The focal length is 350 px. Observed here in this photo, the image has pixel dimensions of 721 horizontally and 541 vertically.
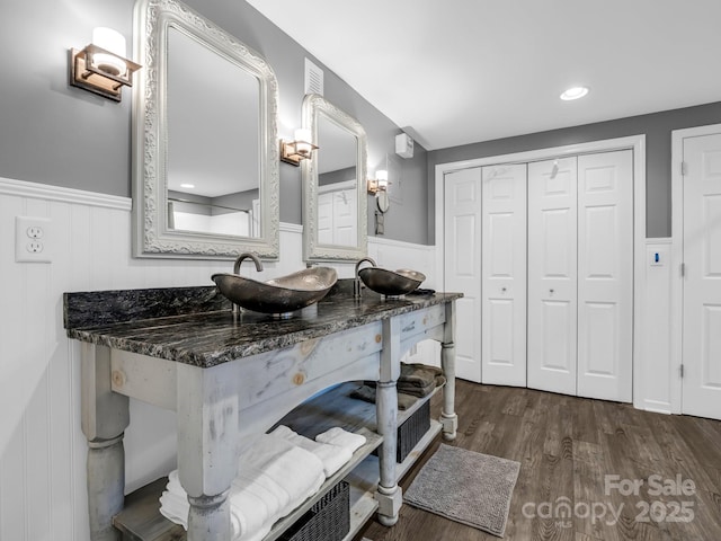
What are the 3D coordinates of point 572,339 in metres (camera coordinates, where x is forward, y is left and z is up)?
(3.01, -1.82, -0.59)

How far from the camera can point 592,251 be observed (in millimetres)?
2924

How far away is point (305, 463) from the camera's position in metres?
1.12

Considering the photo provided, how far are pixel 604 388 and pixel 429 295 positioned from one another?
189cm

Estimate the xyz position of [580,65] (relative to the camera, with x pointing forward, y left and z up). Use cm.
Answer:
(209, -131, 122)

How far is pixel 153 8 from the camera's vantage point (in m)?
1.17

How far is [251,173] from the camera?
155 centimetres

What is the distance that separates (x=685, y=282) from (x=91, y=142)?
3.60 metres

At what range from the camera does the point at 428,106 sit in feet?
8.54

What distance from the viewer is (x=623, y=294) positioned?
9.29ft

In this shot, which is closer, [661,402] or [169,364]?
[169,364]

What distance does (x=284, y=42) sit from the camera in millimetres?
1756

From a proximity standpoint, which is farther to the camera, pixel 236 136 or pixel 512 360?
pixel 512 360

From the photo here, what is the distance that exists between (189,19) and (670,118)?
129 inches

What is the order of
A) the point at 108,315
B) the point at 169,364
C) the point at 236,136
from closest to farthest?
the point at 169,364 → the point at 108,315 → the point at 236,136

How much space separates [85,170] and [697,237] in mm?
3617

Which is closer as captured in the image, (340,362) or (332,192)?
(340,362)

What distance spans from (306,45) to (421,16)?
0.61 meters

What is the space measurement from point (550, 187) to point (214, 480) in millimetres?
3249

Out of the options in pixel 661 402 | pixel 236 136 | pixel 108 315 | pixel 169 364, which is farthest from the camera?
pixel 661 402

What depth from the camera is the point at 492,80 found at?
7.43 feet

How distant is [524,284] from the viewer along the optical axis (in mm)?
3186

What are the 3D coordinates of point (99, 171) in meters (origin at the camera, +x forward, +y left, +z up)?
(1.07, 0.79, 0.30)
